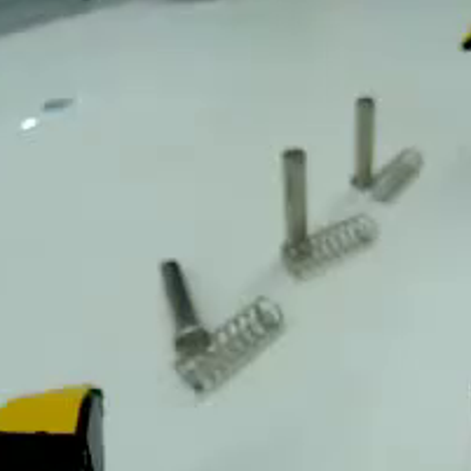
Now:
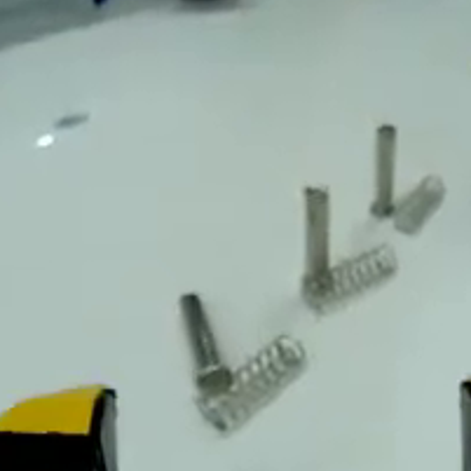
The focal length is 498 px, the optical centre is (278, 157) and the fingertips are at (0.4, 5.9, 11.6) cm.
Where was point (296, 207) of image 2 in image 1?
[275, 172]
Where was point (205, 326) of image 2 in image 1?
[184, 292]
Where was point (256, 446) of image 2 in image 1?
[234, 408]
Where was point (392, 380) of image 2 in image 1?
[372, 344]
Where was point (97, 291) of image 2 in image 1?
[79, 263]
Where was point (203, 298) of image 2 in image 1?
[183, 265]
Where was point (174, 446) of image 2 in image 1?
[154, 412]
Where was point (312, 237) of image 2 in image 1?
[291, 206]
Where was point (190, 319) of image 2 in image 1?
[171, 286]
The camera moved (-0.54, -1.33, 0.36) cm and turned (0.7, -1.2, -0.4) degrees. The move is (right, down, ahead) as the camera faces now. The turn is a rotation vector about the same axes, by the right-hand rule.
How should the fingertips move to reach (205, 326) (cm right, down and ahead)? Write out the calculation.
Same point in image 1: (184, 292)
Lens distortion: too large to triangulate
Estimated depth: about 17.5 cm
Right of the camera: about -2.7 cm
Down from the camera: about 6.3 cm
Offset = (right, down, depth) - fingertips = (-2.7, 6.3, 17.5) - (0.4, 5.9, 11.6) = (-3.1, 0.4, 5.9) cm
Between the fingers? no
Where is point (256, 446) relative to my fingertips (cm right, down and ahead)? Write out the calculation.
Same point in image 1: (234, 408)
Lens distortion: too large to triangulate
Estimated depth: about 17.1 cm
Right of the camera: about -0.9 cm
Down from the camera: about 11.3 cm
Offset = (right, down, depth) - fingertips = (-0.9, 11.3, 17.1) - (0.4, 5.9, 11.6) = (-1.3, 5.4, 5.5) cm
Between the fingers? no
